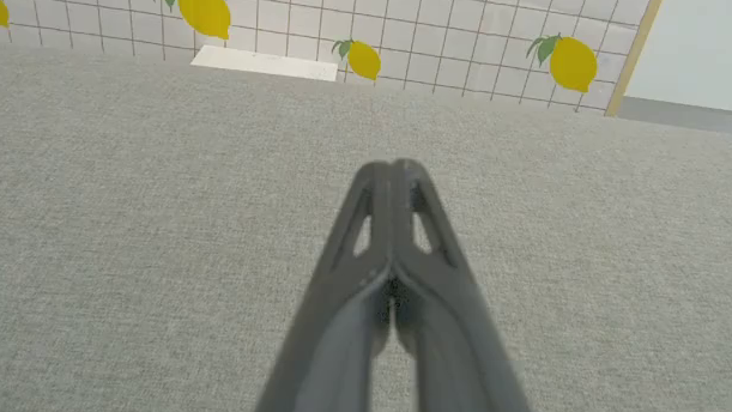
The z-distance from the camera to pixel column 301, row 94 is 0.406 m.
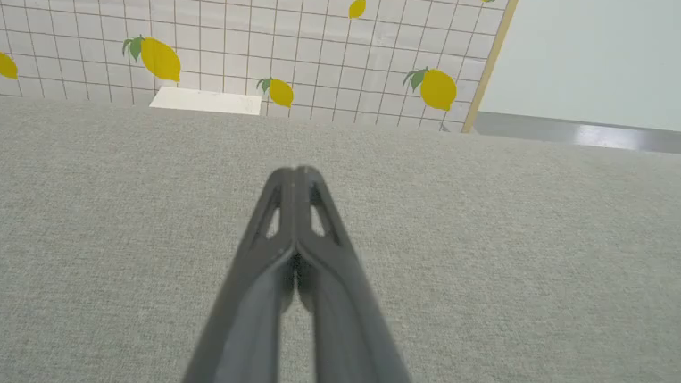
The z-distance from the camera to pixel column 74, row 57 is 0.845 m.
